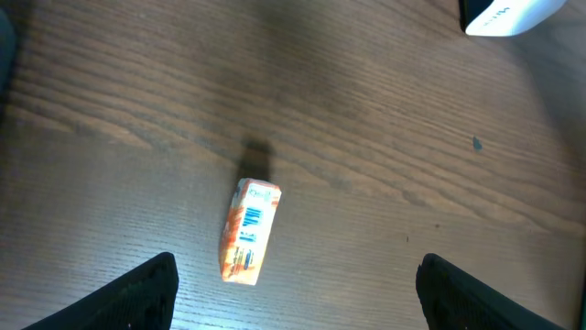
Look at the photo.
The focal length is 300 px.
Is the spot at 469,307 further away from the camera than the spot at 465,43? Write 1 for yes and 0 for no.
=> 0
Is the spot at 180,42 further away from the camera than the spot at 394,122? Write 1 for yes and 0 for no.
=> 0
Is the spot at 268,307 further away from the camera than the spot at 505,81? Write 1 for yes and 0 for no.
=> 0
